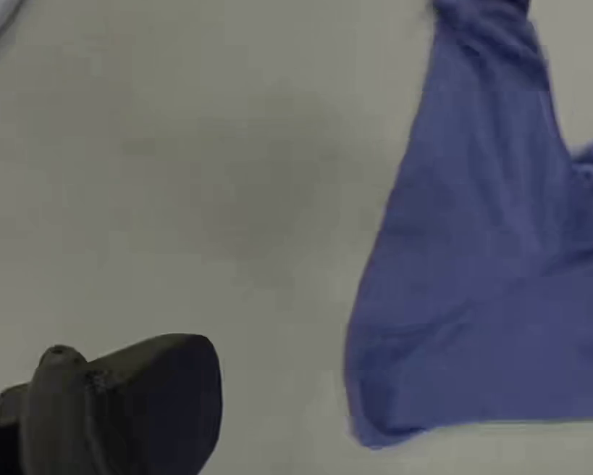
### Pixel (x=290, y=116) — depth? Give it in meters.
0.313 m

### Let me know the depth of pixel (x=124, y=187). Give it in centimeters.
29.7 cm

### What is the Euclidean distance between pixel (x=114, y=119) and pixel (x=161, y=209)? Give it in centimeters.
8.1 cm

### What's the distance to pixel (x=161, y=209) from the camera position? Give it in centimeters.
29.6 cm

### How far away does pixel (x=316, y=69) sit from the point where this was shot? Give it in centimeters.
32.8 cm

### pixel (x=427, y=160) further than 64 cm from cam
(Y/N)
N

